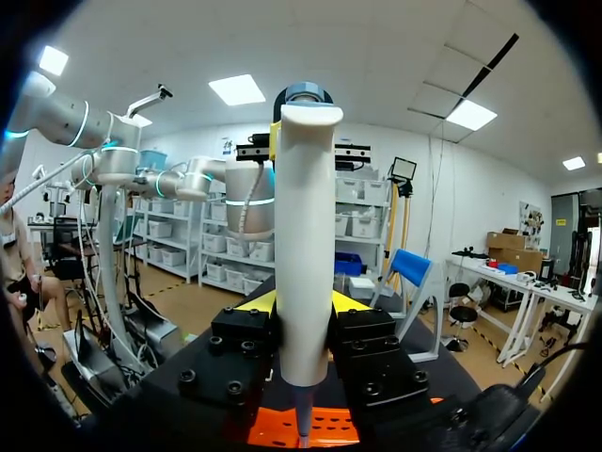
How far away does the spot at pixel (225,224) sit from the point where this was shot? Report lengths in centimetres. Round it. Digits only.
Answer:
239
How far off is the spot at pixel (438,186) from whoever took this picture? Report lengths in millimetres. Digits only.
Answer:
2514
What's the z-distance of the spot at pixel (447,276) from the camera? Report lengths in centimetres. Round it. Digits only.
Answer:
242
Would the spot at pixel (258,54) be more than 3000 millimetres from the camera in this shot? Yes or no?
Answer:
No
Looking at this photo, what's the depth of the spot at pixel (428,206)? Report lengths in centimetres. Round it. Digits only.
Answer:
253
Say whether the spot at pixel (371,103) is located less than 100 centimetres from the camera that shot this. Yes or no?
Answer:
No
